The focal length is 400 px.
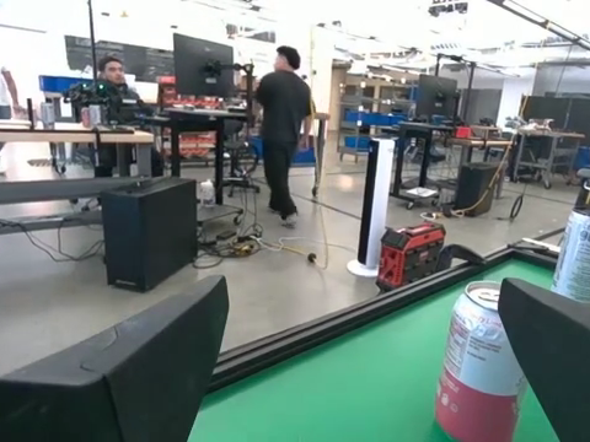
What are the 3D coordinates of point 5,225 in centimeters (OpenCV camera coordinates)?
(-175.9, 2.7, 256.5)

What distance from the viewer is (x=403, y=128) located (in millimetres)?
3620

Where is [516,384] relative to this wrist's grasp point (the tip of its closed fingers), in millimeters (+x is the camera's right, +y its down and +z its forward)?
(140, 98, 163)

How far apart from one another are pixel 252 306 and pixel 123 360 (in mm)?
1944

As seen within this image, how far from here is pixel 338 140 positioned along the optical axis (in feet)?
17.073

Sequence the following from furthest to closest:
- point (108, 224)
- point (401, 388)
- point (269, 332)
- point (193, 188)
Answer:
point (193, 188) > point (108, 224) > point (269, 332) > point (401, 388)

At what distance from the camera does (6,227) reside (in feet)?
8.369

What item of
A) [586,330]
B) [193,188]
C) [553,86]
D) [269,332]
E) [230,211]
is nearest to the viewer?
[586,330]

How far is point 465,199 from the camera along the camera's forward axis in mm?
3445

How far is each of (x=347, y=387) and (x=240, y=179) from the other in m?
3.364

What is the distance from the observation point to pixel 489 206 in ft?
11.633

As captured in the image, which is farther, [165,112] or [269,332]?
[165,112]

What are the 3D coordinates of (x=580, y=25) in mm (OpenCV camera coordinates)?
(3269, -2251, 4269)

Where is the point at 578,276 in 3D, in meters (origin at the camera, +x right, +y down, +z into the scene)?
(0.339, 0.067, 0.446)

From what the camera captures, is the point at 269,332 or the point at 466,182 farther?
the point at 466,182

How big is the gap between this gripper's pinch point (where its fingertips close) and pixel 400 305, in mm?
440

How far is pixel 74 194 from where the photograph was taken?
2342mm

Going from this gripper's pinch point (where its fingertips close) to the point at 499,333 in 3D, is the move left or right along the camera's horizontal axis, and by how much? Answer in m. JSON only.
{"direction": "right", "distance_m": 0.122}

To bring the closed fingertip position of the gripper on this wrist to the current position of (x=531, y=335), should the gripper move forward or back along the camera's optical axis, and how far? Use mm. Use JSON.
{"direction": "back", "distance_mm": 21}

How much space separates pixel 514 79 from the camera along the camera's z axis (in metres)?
4.697

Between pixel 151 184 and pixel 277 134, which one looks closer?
pixel 151 184

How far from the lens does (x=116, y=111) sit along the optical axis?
8.048 ft

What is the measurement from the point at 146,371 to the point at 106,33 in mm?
5015

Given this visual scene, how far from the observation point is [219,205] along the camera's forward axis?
3.422m

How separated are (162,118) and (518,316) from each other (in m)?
2.991

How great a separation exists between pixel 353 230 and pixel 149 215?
1576 millimetres

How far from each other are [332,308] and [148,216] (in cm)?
103.4
